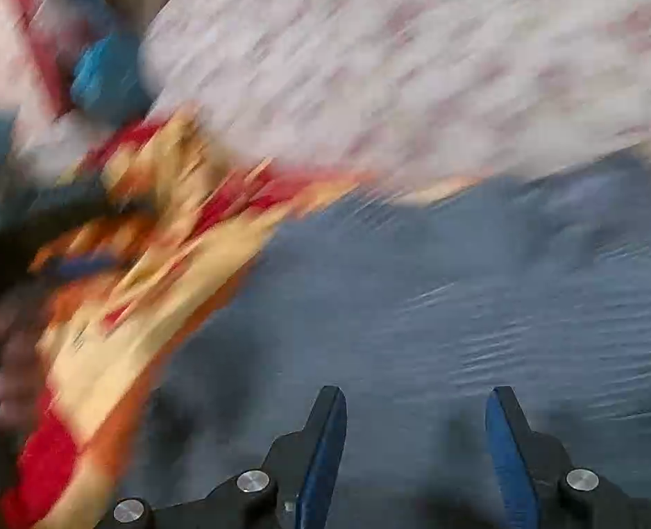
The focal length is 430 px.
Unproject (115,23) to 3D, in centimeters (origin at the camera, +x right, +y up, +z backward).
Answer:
(-60.0, 64.3, -93.0)

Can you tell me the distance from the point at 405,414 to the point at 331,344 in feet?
0.233

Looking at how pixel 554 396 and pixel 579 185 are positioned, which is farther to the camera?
pixel 579 185

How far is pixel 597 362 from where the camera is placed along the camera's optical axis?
0.181 m

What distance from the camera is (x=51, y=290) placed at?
10.99 inches

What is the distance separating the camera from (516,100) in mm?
342

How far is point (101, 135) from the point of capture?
1.257m

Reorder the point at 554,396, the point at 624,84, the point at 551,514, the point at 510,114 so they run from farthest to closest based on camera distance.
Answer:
the point at 510,114 > the point at 624,84 > the point at 554,396 > the point at 551,514

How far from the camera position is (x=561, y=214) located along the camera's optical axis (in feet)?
0.909

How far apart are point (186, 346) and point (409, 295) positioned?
155mm

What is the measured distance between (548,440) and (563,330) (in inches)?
5.73

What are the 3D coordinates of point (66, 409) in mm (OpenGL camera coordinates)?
(-247, -125, -329)

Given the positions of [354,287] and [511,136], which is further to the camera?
[511,136]

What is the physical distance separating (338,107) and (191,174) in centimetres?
24.8

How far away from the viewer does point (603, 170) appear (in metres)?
0.286

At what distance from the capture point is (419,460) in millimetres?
175

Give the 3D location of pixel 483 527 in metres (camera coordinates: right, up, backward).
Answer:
(0.058, -0.104, -0.137)

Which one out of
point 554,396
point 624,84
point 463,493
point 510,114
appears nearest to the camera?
point 463,493

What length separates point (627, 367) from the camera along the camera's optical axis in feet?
0.562

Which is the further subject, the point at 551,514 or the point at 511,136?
the point at 511,136

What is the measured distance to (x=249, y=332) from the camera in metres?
0.276

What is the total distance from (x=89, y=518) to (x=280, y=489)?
258mm

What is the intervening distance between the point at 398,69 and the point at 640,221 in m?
0.296
